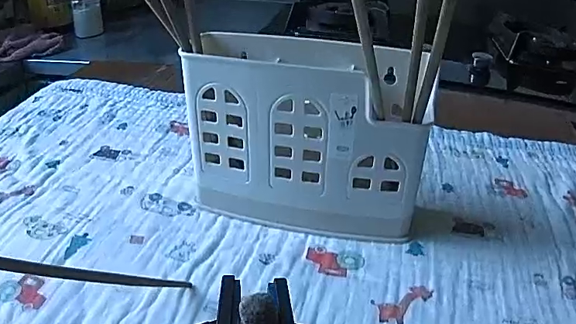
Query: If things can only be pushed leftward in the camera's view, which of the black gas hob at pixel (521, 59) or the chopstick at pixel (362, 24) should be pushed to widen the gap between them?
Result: the chopstick
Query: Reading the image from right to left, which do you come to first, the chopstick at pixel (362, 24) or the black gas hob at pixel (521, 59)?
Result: the black gas hob
